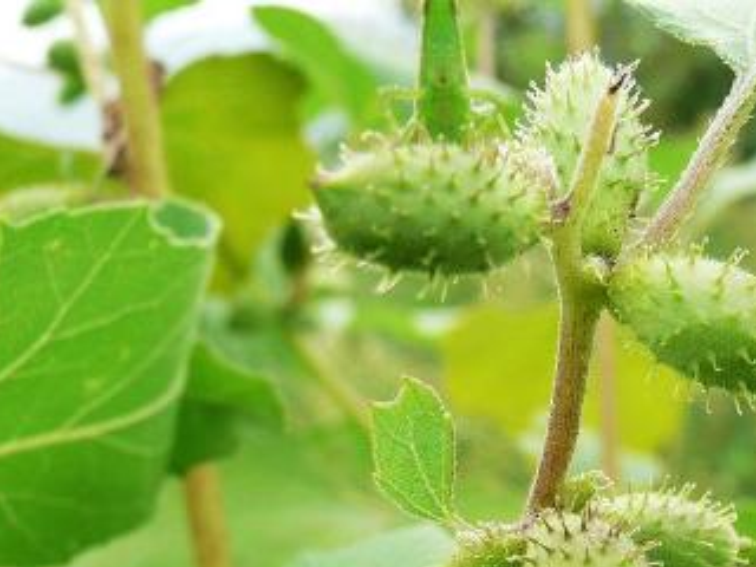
the cocklebur fruit at (433,206) vs the background leaf at (53,383) farther ... background leaf
width (the cocklebur fruit at (433,206)) (millimeters) ... 11
the cocklebur fruit at (433,206) major axis length (millimeters) ... 19
the plant branch at (542,485) camera range (millimeters) ... 201
measured distance the cocklebur fruit at (433,206) to the green spiny bur at (719,322) (millimeters) ... 27
